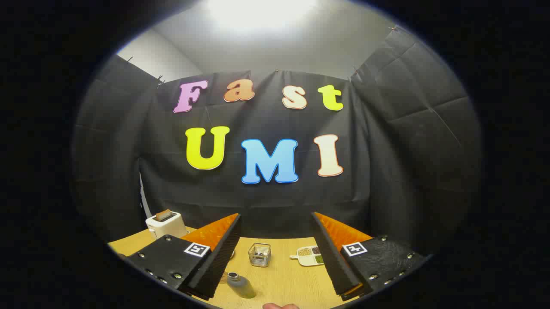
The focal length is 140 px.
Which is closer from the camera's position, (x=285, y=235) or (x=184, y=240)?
(x=184, y=240)

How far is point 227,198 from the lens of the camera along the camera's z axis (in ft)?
2.55

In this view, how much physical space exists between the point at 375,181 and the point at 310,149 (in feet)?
1.55

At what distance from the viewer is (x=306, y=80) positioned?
96.3cm

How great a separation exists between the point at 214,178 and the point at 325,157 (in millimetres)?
693

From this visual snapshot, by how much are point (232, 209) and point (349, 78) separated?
167.4 centimetres

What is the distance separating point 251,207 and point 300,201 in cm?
29.0

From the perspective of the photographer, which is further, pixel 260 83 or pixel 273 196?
pixel 260 83

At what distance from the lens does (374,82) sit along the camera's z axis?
2.239 feet

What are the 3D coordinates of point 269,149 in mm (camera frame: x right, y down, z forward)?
(-55, -73, 841)

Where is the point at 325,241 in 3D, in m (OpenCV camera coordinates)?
(0.038, 0.076, 0.091)

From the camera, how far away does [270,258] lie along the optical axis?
0.46m

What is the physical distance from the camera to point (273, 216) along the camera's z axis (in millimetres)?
779

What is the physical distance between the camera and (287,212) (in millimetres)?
787

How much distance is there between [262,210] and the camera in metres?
0.78

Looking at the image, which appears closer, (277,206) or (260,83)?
(277,206)

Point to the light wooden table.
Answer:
[292,279]

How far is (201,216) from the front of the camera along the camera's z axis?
0.74 m
